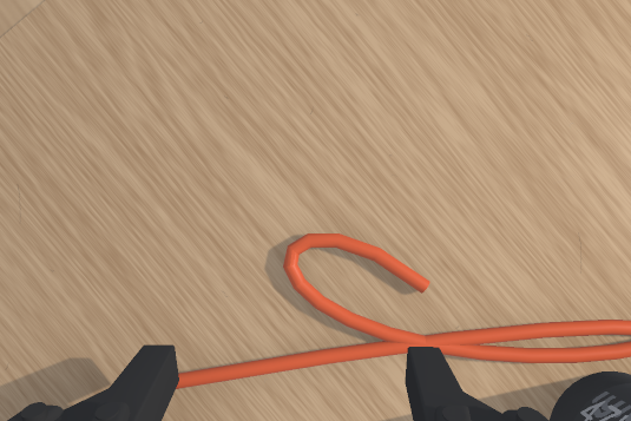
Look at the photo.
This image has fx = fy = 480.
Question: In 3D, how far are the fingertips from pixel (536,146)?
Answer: 0.135 m.

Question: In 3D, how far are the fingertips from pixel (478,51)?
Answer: 0.146 m.

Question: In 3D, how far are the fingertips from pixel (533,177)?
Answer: 0.128 m.

